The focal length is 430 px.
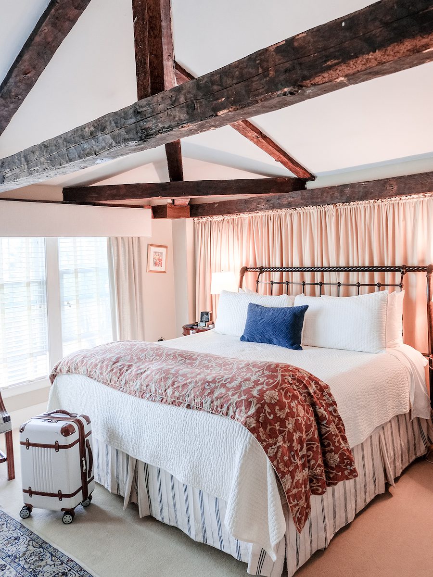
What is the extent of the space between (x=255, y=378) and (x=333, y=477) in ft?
2.04

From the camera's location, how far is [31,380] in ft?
14.2

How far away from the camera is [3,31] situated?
239cm

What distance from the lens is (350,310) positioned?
3344mm

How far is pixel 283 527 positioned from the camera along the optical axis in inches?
74.7

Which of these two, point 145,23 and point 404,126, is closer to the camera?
point 145,23

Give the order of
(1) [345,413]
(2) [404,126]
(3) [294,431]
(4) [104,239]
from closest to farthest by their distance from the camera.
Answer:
(3) [294,431], (1) [345,413], (2) [404,126], (4) [104,239]

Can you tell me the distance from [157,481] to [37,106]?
2.56m

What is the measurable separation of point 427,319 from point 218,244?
8.07 ft

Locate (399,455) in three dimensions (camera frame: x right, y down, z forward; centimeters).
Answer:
(125, 114, 296)

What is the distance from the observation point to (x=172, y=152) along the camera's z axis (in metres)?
3.79

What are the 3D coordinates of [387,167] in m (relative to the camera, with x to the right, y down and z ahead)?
(1.43, -1.02, 3.62)

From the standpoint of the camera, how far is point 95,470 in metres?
3.03

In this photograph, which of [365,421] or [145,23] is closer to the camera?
[145,23]

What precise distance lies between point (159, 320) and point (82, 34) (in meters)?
3.52

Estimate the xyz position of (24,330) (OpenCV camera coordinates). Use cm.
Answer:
(-189, 41, 425)

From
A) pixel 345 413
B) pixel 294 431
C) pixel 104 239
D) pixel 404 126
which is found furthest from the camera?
pixel 104 239

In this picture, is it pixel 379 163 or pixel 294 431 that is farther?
pixel 379 163

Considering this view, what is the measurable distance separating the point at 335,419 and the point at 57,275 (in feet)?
10.7

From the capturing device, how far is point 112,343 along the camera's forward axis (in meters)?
3.35

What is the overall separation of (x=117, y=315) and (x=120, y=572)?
10.1 feet

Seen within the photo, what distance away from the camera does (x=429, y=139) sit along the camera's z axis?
3.09m

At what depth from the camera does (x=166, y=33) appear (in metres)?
2.17
